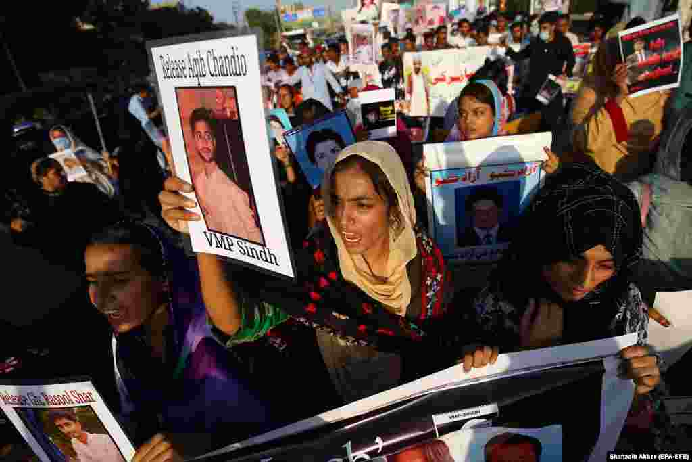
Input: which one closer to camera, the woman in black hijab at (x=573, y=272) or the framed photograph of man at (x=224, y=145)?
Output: The framed photograph of man.
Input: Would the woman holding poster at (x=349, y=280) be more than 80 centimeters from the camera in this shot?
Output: Yes.
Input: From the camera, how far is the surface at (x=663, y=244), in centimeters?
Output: Roughly 98.6 centimeters.
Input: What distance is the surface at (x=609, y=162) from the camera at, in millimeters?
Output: Roughly 1379 millimeters.
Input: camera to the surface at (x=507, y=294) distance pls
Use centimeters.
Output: Roughly 93.2 centimeters.
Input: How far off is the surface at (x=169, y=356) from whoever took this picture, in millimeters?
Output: Roughly 833 millimeters.
